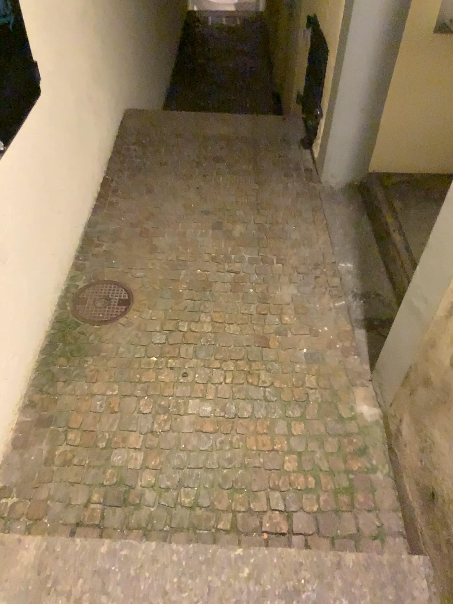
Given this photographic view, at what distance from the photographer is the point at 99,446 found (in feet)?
6.14

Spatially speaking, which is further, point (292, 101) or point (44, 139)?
point (292, 101)

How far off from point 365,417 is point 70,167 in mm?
1786

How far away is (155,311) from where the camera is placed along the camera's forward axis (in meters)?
2.36

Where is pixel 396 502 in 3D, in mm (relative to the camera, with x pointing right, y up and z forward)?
(579, -702, 1689)

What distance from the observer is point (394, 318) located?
1.79 m

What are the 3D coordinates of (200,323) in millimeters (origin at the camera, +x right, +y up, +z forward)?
(-116, -128, 2307)

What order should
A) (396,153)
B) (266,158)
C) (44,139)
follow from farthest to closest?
(266,158) → (396,153) → (44,139)

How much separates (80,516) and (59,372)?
627 mm

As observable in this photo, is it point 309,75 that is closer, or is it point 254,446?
point 254,446

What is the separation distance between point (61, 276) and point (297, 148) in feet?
6.25

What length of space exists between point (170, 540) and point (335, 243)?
1.73 metres

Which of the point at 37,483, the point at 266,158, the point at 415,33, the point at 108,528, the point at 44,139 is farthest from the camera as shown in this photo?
the point at 266,158

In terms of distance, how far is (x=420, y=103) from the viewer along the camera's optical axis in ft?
8.81

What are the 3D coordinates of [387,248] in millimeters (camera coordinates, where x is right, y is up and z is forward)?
(858, 255, 2648)

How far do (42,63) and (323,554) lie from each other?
2.06 meters

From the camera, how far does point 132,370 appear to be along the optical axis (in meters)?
2.11

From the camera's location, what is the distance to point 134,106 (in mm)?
4160

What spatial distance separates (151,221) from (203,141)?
3.21 ft

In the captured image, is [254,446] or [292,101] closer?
[254,446]

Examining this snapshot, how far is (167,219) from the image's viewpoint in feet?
9.36

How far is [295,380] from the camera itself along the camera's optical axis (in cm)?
208

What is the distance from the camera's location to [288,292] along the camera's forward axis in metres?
2.45
